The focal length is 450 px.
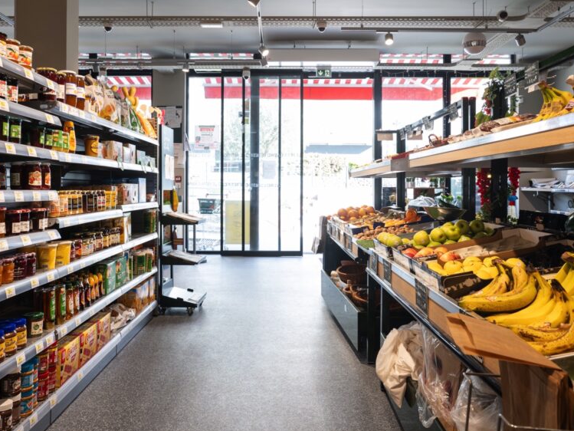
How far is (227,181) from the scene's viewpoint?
9521 millimetres

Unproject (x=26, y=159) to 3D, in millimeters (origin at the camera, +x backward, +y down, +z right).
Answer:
(-3095, -389, -1793)

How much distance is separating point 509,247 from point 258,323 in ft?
9.26

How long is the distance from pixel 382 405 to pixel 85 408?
6.07 ft

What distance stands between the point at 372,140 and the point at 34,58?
696 centimetres

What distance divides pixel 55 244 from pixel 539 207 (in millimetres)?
8382

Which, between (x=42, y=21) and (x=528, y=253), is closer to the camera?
(x=528, y=253)

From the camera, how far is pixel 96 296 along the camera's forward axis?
11.5 ft

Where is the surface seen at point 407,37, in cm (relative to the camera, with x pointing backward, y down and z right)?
(-776, -308, 209)

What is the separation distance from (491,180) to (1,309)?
3.21 meters

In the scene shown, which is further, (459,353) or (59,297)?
(59,297)

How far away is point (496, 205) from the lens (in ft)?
9.37

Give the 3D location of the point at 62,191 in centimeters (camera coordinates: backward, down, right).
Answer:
(-301, -16, -150)

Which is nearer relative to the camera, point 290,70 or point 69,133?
point 69,133

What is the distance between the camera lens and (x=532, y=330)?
128cm

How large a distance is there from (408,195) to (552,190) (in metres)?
2.55

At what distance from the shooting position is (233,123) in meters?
9.42

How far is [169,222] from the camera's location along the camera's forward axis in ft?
16.9

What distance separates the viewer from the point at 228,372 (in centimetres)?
336

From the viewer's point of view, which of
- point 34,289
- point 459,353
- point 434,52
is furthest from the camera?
point 434,52

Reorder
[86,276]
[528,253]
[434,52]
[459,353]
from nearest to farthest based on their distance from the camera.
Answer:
[459,353] < [528,253] < [86,276] < [434,52]

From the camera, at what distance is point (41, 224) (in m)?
2.64

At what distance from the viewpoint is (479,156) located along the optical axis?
193 cm
